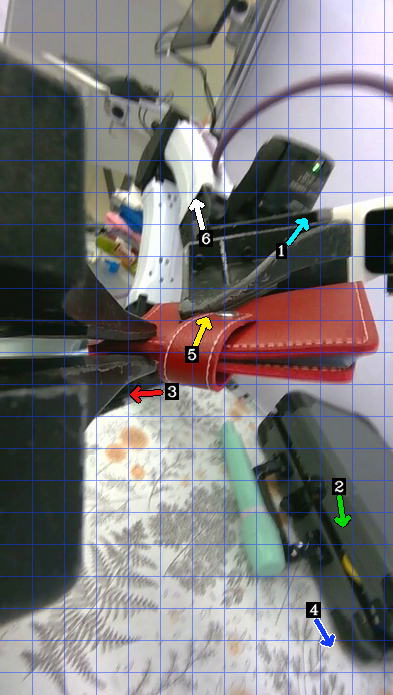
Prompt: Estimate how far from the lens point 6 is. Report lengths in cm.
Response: 37.5

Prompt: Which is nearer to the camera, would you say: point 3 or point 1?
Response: point 1

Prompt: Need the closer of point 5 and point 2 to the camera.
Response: point 5

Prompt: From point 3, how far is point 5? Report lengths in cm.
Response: 44.9

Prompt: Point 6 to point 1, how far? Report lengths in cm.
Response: 18.3

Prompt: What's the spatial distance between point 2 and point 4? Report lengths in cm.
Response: 12.4

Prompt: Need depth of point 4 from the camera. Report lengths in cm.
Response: 38.8

